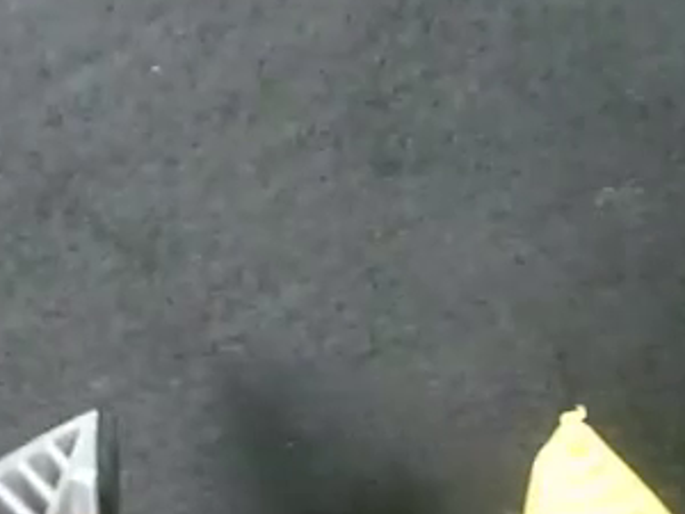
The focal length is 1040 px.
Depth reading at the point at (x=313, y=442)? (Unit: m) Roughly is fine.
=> 0.17 m or so.
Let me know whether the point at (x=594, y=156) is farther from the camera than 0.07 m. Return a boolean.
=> true
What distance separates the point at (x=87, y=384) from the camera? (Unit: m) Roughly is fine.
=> About 0.16 m from the camera.
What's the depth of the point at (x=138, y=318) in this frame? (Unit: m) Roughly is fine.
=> 0.16 m.
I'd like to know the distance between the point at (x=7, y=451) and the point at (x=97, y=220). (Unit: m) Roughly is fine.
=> About 0.04 m apart.
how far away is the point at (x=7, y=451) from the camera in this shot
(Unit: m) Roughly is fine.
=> I'd estimate 0.17 m.
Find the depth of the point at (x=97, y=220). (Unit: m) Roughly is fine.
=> I'd say 0.16 m.
